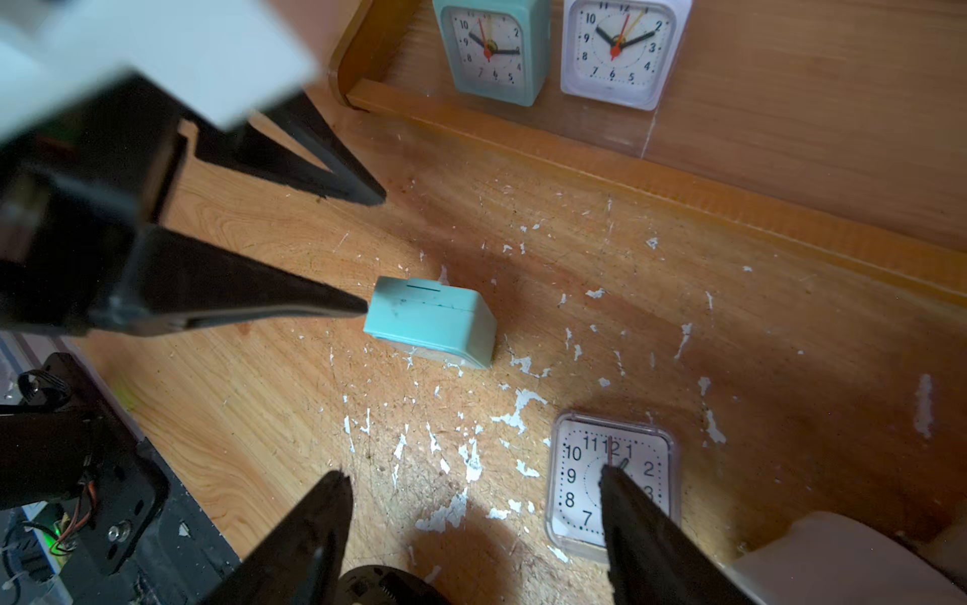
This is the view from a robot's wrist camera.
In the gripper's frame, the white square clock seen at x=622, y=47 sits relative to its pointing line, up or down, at 11.8 cm up.
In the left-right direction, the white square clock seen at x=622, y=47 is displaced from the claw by 8.0 cm right.
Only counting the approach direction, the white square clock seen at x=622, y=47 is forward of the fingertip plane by 15.9 cm.
